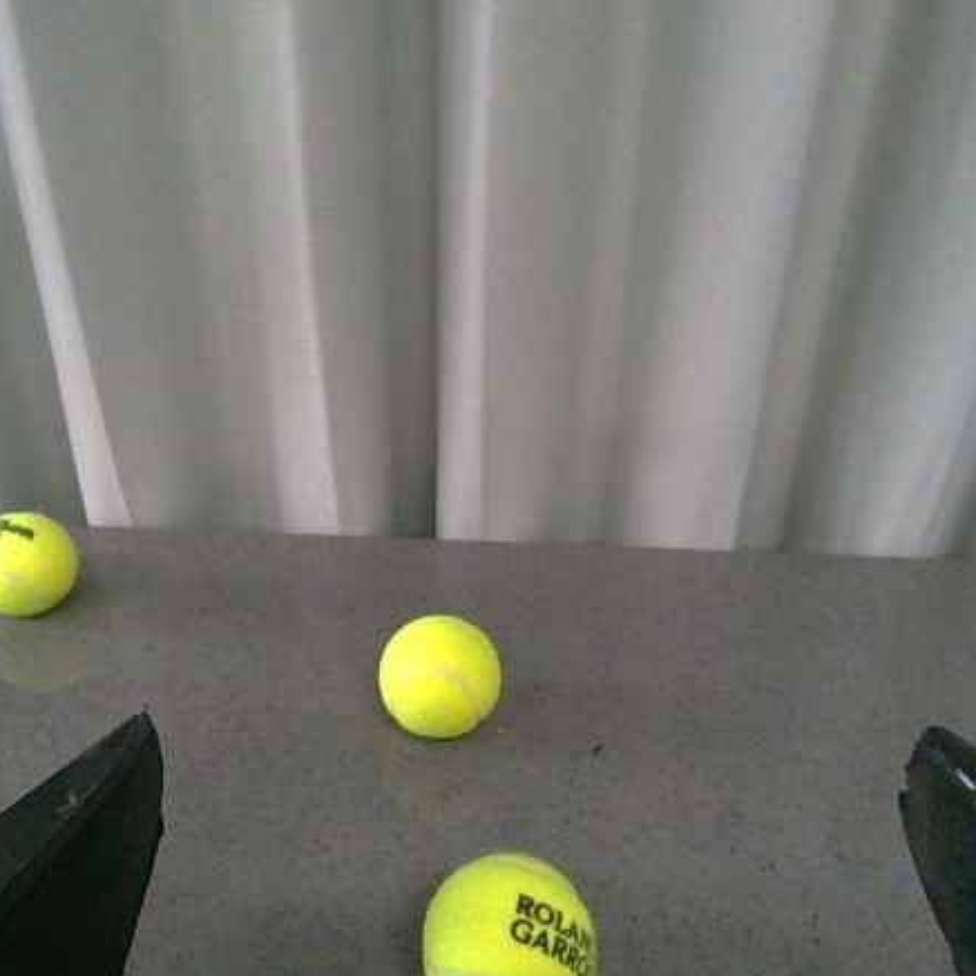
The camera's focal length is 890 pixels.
In the wrist camera image, pointing straight at the ball at (512, 948) requires the gripper to move down.
In the gripper's forward direction, the gap from the tips to the ball at (512, 948) measures 0.13 m.
